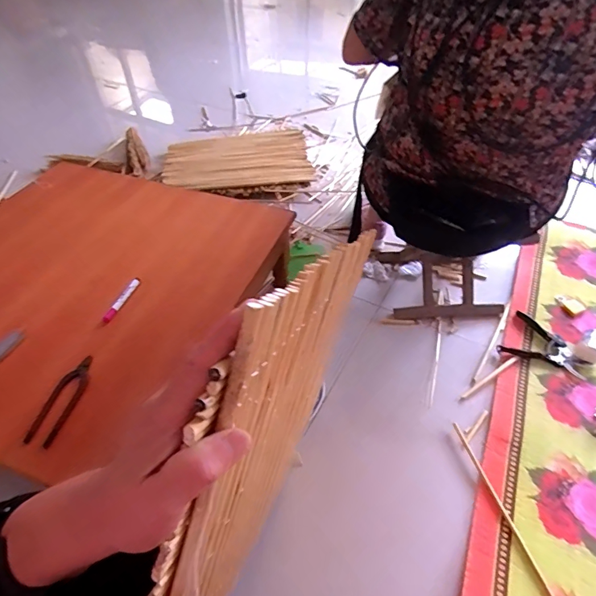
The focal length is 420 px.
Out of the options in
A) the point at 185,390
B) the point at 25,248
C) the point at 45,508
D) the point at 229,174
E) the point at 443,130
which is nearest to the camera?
the point at 185,390

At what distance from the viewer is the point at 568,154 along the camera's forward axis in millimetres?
637

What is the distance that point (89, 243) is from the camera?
0.897 metres

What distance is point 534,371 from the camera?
906 millimetres

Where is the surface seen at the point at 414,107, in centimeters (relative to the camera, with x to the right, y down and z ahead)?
(18.7, -30.5, 66.7)

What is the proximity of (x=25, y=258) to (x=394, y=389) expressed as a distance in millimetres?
820

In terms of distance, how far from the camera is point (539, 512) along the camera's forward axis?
718 millimetres

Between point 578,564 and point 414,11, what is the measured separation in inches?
35.91

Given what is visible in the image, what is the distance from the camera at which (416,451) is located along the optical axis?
2.715 ft

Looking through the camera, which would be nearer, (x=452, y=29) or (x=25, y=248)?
(x=452, y=29)

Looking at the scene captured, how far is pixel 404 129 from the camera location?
2.341 feet

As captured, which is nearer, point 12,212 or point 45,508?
point 45,508

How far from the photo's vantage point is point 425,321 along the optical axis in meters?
1.022

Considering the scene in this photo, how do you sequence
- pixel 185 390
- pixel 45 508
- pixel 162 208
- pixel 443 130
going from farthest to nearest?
pixel 162 208 → pixel 443 130 → pixel 45 508 → pixel 185 390

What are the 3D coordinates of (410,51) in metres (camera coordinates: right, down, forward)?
(0.176, -0.384, 0.646)

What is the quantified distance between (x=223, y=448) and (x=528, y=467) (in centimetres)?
76.5

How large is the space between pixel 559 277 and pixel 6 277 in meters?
1.310

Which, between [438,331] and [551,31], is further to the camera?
[438,331]

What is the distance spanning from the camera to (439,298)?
41.66 inches

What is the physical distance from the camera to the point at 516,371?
2.990 ft

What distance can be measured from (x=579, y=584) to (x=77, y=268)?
1.042 m

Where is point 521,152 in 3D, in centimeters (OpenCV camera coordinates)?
(34.6, -22.5, 64.1)

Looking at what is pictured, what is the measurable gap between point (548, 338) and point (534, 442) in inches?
10.64
